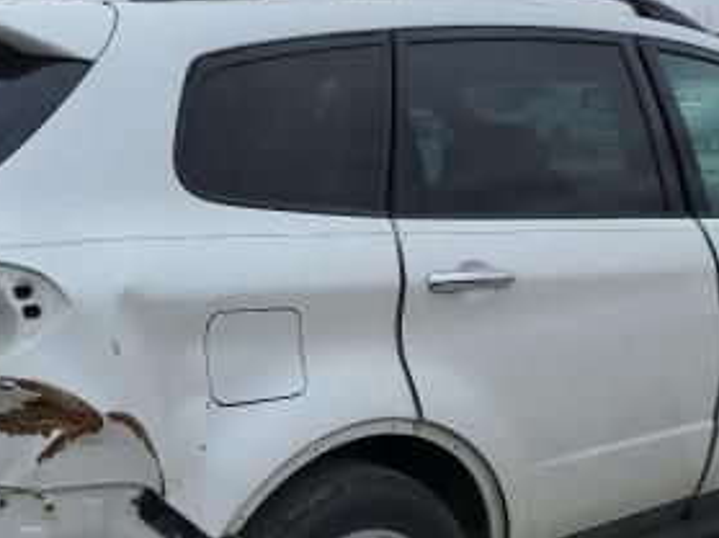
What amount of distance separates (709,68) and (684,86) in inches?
7.4

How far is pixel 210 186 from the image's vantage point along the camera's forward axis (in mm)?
2811

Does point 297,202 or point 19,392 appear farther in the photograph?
point 297,202

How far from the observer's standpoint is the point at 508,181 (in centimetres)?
339

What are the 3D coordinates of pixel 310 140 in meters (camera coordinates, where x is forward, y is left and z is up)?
(3.04, 0.11, 0.29)

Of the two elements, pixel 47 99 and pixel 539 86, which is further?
pixel 539 86

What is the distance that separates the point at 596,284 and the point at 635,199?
1.23 ft

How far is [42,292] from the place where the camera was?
248 centimetres

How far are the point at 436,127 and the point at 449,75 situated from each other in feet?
0.54

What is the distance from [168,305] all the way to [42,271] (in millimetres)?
254

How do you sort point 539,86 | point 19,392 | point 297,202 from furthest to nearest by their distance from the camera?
point 539,86 → point 297,202 → point 19,392

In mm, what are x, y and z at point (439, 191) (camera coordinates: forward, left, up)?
(3223, -188, 181)

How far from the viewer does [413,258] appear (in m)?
3.05

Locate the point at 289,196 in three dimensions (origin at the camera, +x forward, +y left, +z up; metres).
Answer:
(2.94, 0.15, 0.15)

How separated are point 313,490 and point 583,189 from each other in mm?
1217

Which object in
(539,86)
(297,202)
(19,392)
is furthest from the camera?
(539,86)

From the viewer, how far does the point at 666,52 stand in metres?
3.94

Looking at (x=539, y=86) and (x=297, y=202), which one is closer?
(x=297, y=202)

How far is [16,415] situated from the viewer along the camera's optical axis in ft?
8.02

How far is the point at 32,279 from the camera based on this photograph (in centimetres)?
247

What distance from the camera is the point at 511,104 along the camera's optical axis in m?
3.49

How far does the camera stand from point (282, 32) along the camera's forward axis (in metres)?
3.06

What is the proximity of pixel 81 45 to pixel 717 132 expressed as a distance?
6.76ft
